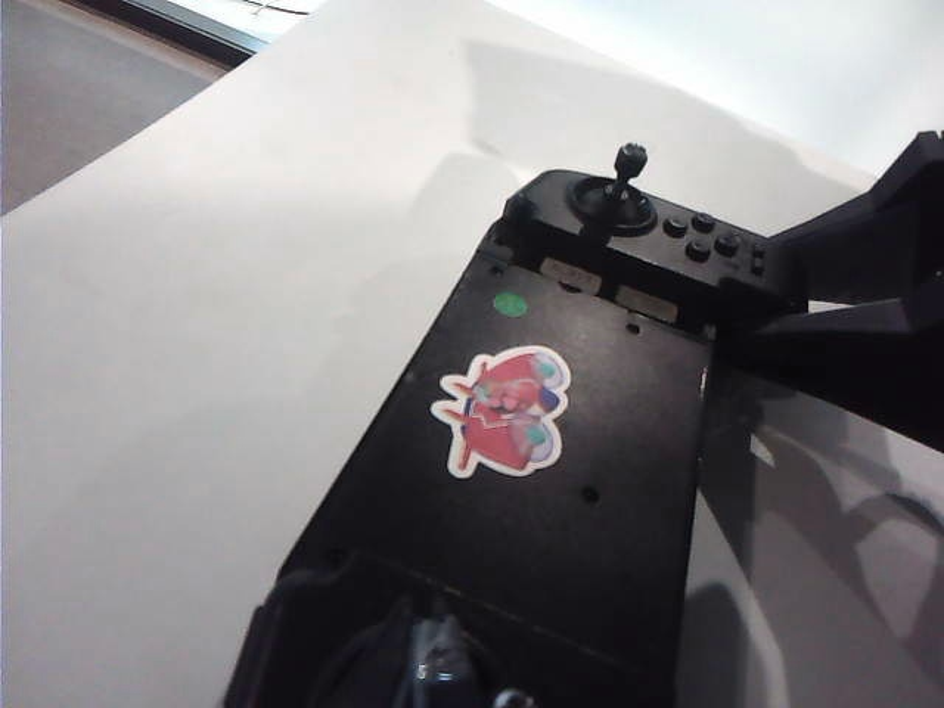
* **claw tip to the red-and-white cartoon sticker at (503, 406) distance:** 3.1 in
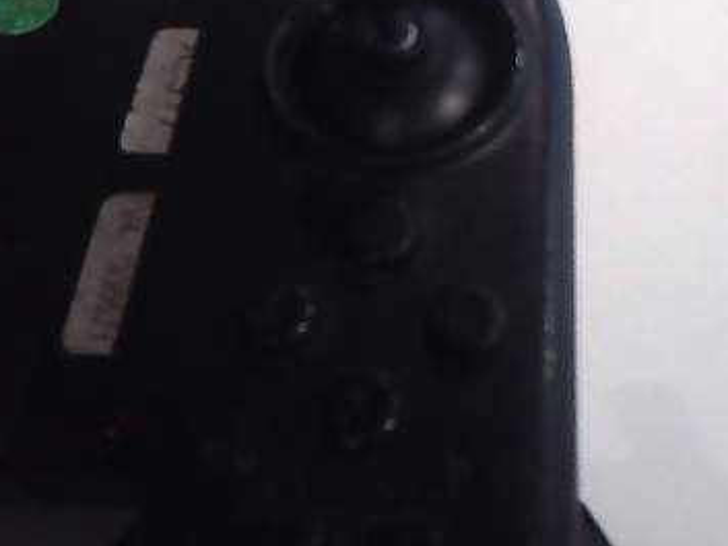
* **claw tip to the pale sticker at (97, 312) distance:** 1.4 in
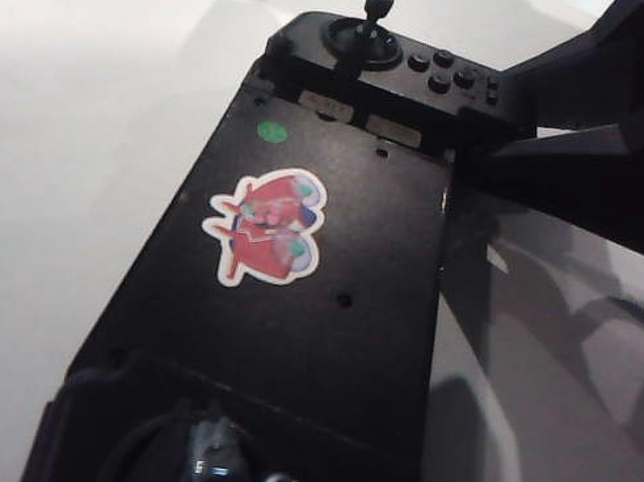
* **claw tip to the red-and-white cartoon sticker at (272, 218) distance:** 3.2 in
